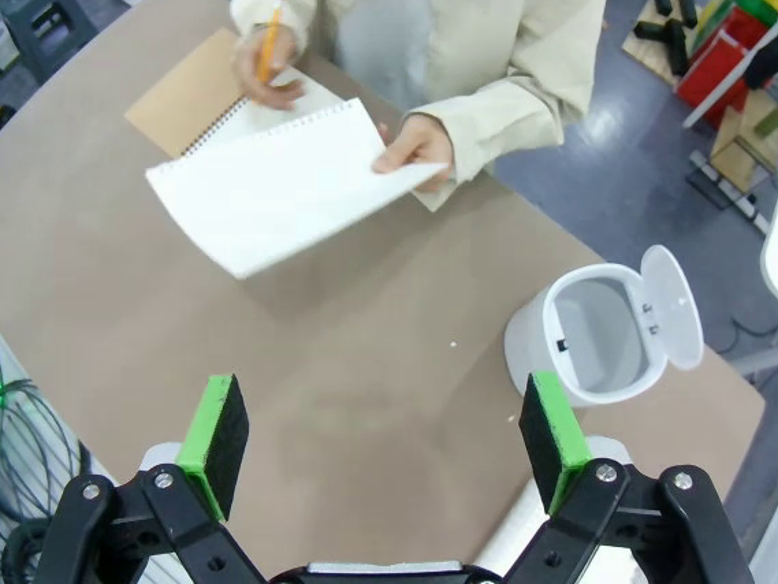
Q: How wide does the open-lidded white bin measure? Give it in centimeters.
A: About 13.4 cm.
